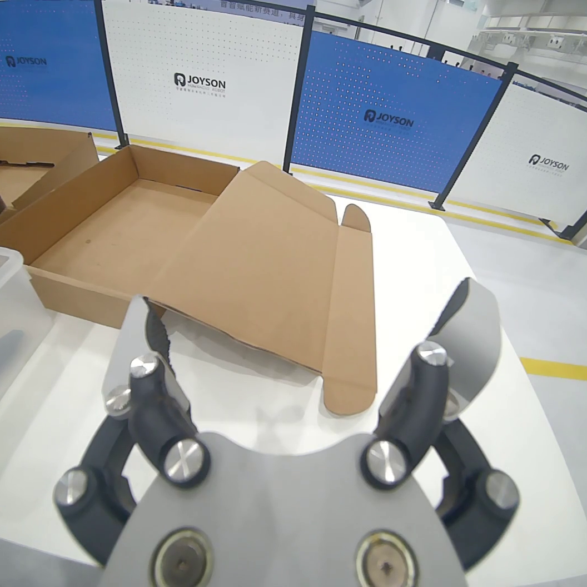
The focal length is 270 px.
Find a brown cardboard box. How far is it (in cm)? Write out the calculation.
Pixel: (250, 253)
Endpoints: (47, 194), (374, 314)
Size in pixels = √((374 - 47)² + (314 - 194)²) = 348 px
Physical size ≈ 48.4 cm
Depth = focal length · physical size / size in pixels = 270 · 48.4 / 348 = 37.6 cm
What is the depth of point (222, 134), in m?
2.253
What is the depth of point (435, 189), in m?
2.423
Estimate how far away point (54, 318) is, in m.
0.294
